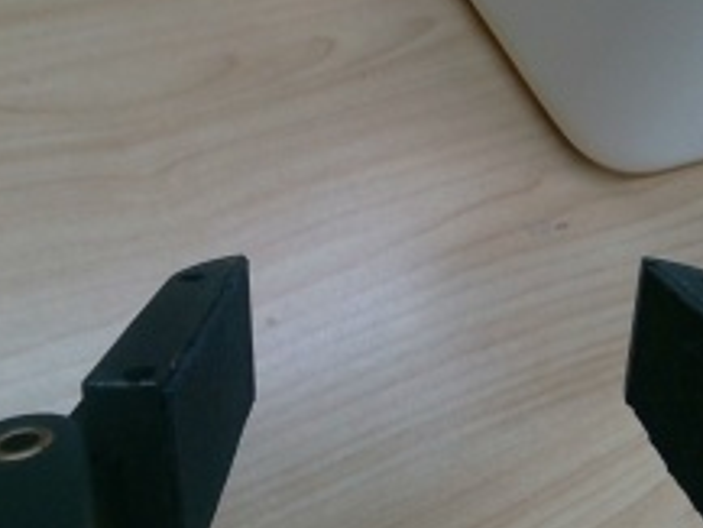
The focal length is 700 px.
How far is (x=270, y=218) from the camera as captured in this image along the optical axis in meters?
0.247

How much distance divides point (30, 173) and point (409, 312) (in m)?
0.137

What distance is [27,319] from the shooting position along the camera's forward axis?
0.708 ft

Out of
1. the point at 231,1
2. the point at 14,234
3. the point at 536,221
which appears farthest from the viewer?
the point at 231,1

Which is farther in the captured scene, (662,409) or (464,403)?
(464,403)

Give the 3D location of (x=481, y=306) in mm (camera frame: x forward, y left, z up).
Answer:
(242, -45, -15)

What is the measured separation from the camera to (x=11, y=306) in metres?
0.217

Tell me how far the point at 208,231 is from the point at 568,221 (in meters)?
0.134

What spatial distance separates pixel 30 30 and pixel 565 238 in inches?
8.65

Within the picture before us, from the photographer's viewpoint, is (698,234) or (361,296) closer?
(361,296)

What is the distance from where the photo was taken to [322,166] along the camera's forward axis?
0.262 metres

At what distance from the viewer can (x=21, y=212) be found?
0.765 ft

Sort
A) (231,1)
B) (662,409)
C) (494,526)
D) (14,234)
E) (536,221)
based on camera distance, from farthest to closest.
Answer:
(231,1), (536,221), (14,234), (494,526), (662,409)

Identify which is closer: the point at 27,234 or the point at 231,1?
the point at 27,234

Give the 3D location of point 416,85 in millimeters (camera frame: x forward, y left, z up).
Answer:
(290, -27, 74)

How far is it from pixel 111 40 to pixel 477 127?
0.488 ft

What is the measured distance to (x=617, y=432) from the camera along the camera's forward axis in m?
0.226

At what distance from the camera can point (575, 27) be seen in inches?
9.81

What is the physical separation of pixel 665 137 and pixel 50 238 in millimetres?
220

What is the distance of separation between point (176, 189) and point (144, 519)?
18.5cm

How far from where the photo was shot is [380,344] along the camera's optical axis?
229mm

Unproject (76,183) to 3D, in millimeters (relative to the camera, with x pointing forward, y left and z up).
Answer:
(242, 94, 28)

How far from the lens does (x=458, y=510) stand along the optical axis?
20.6 centimetres
